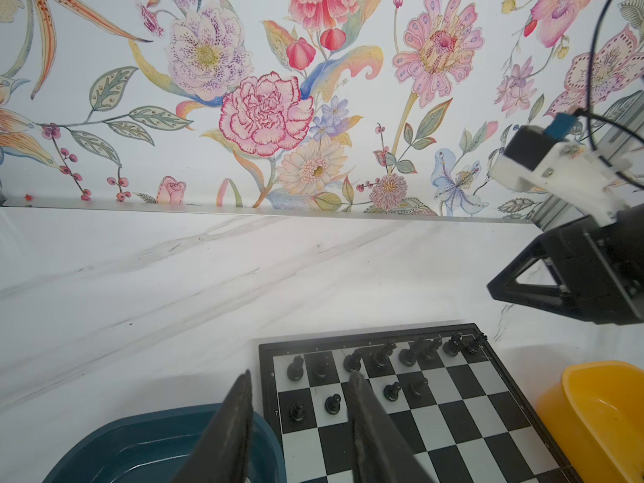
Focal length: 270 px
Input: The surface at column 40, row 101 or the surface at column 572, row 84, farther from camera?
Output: surface at column 572, row 84
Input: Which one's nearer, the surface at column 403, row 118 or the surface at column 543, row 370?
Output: surface at column 543, row 370
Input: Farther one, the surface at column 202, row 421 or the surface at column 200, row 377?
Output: surface at column 200, row 377
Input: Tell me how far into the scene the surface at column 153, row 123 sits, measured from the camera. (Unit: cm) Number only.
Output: 41.4
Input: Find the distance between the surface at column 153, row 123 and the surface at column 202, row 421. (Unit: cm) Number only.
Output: 40.9
